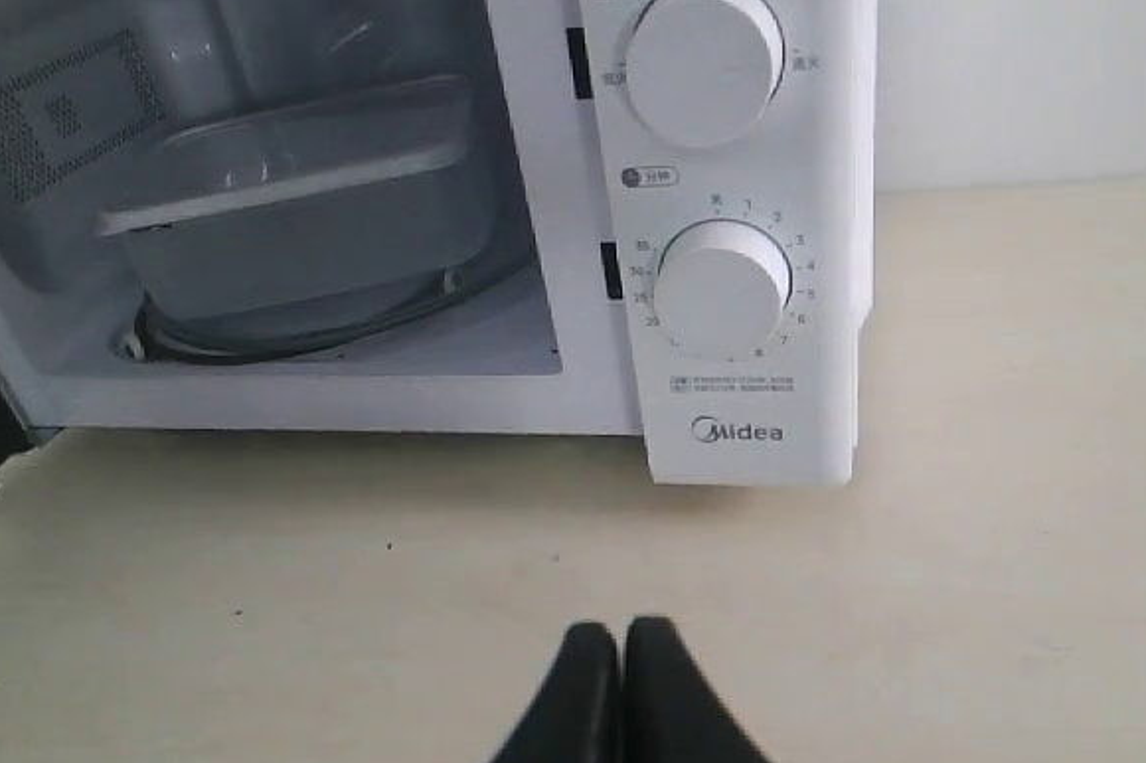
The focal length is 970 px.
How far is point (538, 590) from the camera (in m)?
0.389
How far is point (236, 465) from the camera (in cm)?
49.4
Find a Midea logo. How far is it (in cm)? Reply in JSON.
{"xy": [708, 429], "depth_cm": 37.7}
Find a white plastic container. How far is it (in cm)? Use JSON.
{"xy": [356, 192], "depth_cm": 45.9}
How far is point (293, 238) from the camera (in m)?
0.473
